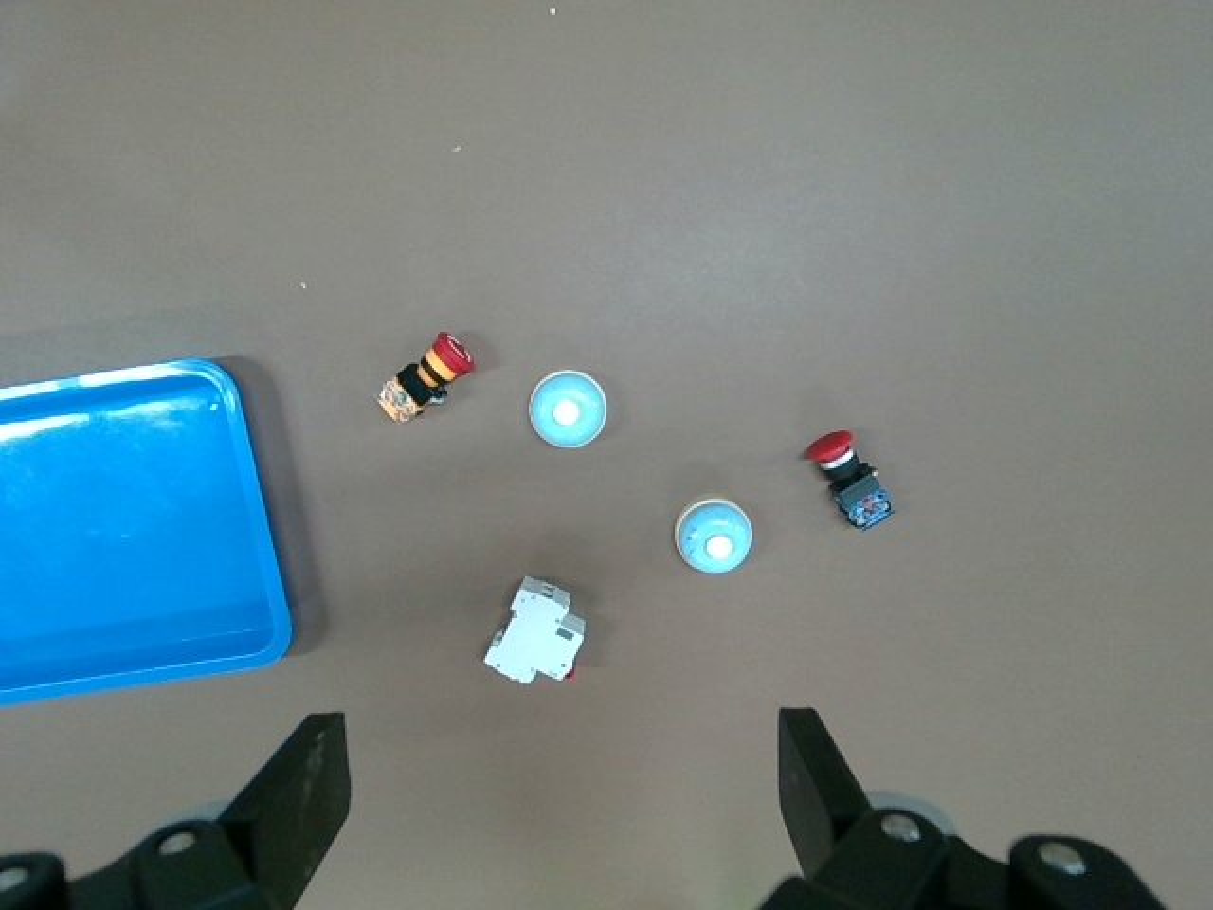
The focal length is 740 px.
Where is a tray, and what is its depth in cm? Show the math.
Position in the image: (141, 577)
Edges: (103, 373), (148, 681)
Size in pixels = sqrt((148 - 103)^2 + (681 - 373)^2) = 311 px
Actual size ≈ 25.8 cm
Distance from the camera = focal length * actual size / size in pixels = 740 * 25.8 / 311 = 61.4 cm
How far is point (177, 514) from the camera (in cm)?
62.6
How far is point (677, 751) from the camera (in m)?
0.656
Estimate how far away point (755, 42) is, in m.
0.564
